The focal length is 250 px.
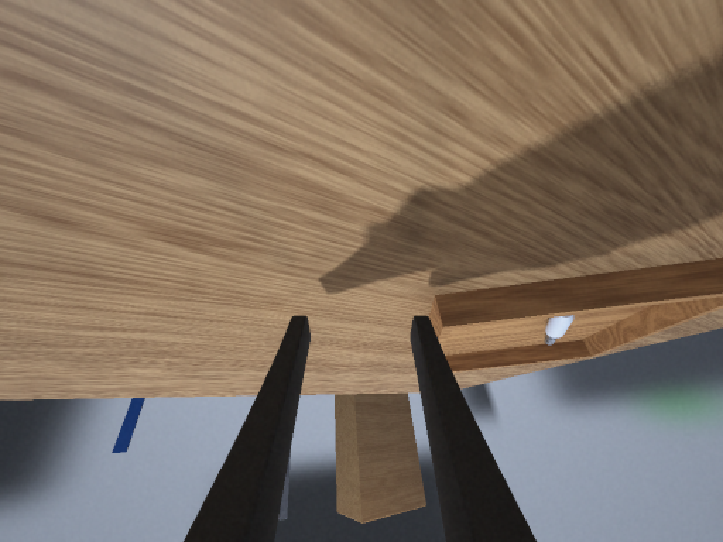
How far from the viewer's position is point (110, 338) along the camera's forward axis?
0.469ft

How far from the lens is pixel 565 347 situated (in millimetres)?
222

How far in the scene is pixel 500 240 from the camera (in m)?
0.096

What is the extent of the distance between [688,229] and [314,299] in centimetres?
15.8

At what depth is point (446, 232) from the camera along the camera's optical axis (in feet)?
0.293

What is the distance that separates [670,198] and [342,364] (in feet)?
0.753

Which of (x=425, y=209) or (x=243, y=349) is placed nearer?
(x=425, y=209)

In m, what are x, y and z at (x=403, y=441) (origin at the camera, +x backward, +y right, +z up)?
(-1.374, 0.227, -0.928)

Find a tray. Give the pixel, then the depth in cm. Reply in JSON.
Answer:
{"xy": [572, 299], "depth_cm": 12.1}

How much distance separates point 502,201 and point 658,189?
5.1cm

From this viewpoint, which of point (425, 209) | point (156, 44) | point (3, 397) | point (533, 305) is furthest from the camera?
point (3, 397)

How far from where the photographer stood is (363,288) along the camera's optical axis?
119 mm

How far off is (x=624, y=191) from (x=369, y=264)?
86mm

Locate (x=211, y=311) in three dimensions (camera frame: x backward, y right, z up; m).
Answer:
(-0.126, -0.075, -0.020)

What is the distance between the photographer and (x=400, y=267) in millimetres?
106

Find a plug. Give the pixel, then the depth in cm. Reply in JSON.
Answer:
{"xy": [557, 328], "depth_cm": 15.6}

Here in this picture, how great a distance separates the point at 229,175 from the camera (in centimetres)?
6.4

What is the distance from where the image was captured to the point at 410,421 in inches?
57.22

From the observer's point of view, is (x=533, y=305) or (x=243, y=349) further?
(x=243, y=349)
